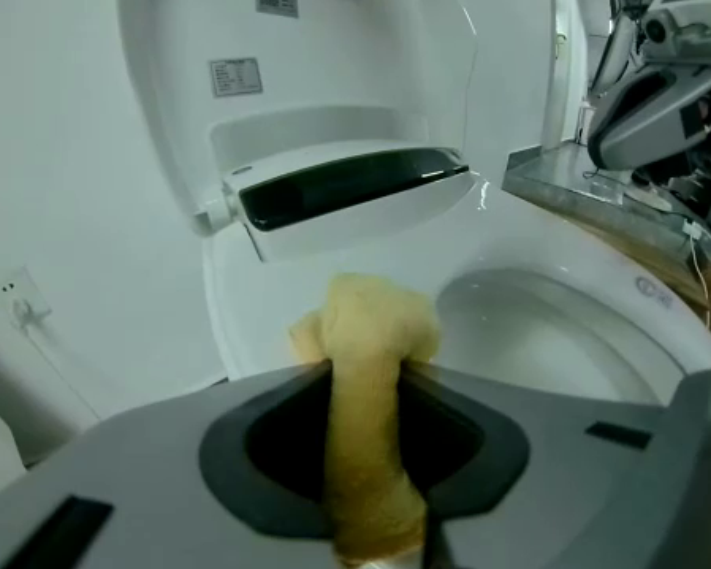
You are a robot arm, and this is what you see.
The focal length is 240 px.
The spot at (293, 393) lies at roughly 3.0 in from the camera.
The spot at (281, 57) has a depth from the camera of 6.8 in.
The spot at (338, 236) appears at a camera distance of 7.4 in.
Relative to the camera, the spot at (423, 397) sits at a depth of 3.0 in.
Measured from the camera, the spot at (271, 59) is 6.6 in away.
